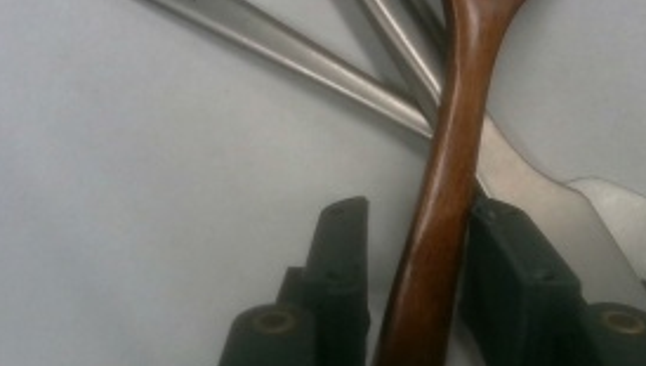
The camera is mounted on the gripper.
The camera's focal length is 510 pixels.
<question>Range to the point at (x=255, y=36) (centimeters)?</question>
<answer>around 12.6 cm</answer>
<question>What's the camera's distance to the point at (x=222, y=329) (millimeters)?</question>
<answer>around 119 mm</answer>
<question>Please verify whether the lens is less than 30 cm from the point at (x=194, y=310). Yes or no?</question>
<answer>yes</answer>
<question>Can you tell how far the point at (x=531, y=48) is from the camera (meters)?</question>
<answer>around 0.116 m</answer>
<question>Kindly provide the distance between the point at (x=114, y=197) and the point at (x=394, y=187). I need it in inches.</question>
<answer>around 2.7 in</answer>
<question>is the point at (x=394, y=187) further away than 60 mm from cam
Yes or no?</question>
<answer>yes</answer>
